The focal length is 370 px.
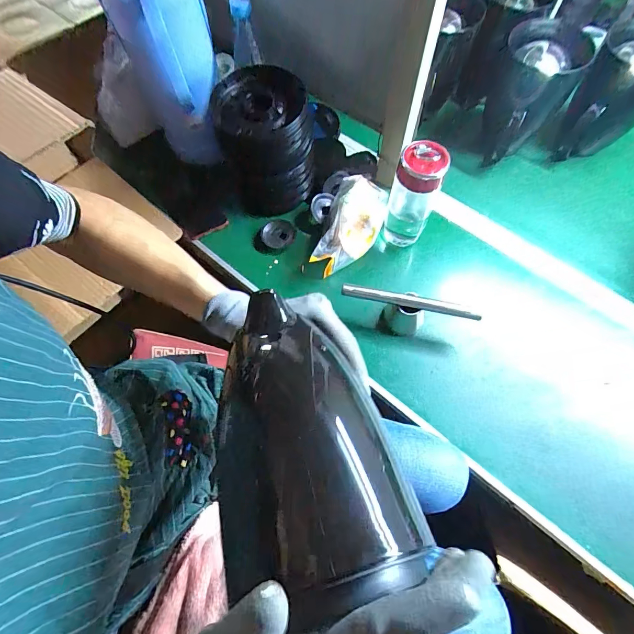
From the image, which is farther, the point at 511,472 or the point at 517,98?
the point at 517,98

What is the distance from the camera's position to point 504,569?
485mm

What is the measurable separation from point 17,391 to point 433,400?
1.588ft

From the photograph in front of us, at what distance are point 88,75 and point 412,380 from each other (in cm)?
66.0

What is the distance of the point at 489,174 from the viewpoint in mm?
750

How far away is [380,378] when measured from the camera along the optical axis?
0.554m

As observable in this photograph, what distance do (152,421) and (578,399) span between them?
1.905ft

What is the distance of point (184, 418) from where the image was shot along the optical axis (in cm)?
42.7

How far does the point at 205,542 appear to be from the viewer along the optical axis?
413 mm

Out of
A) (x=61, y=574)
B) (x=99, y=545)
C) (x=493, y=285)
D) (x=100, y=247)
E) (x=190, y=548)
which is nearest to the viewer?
(x=61, y=574)

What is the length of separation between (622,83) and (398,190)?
45.7 cm

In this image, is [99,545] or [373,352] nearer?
[99,545]

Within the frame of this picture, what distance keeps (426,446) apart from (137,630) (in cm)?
35.6

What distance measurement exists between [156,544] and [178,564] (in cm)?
4.2

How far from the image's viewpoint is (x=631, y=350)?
0.584 meters

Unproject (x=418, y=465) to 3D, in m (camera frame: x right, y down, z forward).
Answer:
(0.122, 0.178, 0.442)

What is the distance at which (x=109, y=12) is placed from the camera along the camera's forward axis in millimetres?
519

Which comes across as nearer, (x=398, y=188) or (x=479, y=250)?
(x=398, y=188)

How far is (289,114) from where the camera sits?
0.549 meters

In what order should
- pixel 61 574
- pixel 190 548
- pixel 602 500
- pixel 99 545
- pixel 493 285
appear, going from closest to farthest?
1. pixel 61 574
2. pixel 99 545
3. pixel 190 548
4. pixel 602 500
5. pixel 493 285

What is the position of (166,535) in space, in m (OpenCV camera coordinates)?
(-0.153, 0.222, 0.376)

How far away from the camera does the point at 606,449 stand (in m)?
0.513

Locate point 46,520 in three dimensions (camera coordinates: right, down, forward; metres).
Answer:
(-0.168, 0.127, 0.231)
